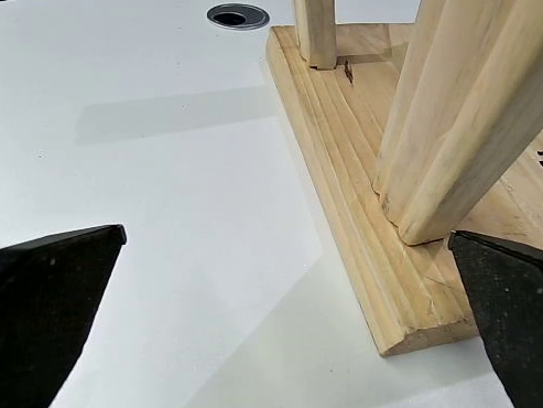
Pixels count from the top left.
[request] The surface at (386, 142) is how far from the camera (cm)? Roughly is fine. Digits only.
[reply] 12
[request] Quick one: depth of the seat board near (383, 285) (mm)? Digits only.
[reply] 117
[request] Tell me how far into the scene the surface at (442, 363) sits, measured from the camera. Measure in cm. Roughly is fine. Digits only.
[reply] 13
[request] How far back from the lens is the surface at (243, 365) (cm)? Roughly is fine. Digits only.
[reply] 13
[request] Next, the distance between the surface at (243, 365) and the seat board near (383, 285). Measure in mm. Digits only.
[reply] 60
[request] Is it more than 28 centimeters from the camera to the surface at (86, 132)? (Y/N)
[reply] N
